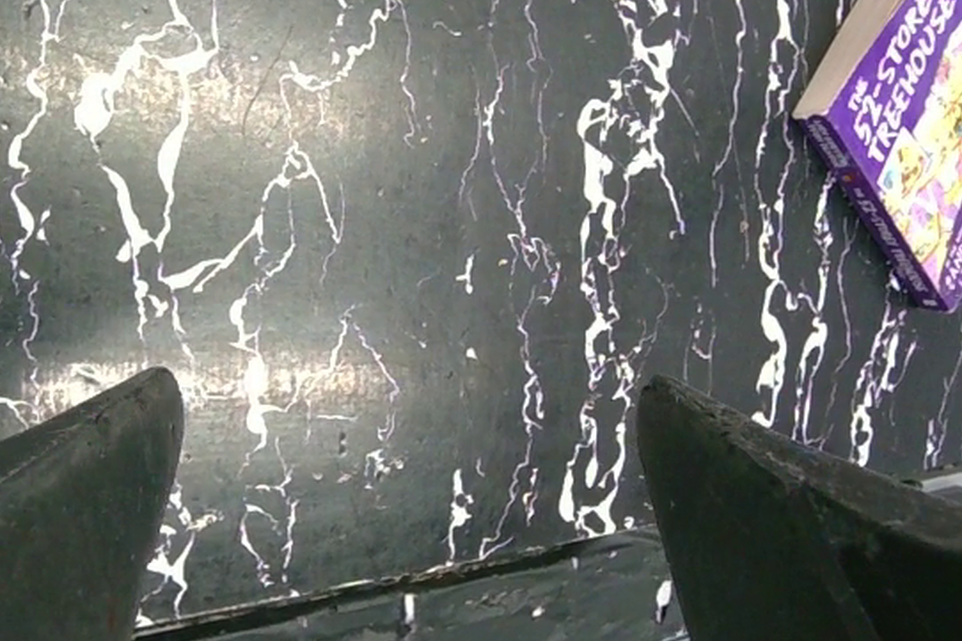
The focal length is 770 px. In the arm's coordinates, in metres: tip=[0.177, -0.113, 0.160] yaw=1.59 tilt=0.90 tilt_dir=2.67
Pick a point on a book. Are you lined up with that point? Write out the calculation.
Book: at (911, 112)
Going straight down, the gripper lands at: (199, 305)
Error right in the image ≈ 0.412 m
Error up in the image ≈ 0.091 m
Image right, in the arm's axes = (cos(yaw), sin(yaw)) = (cos(1.59), sin(1.59)) = (-0.019, 1.000)
Image up, in the arm's axes = (-sin(yaw), cos(yaw)) = (-1.000, -0.019)
Move = error right × image right + error up × image up = 0.412 × (-0.019, 1.000) + 0.091 × (-1.000, -0.019) = (-0.099, 0.410) m
Goal = tip + move = (0.177, -0.113) + (-0.099, 0.410) = (0.078, 0.297) m
Distance to move = √((-0.099)² + 0.410²) = 0.422 m
Lined up (within 0.02 m)? 0.422 ≥ 0.02, so no
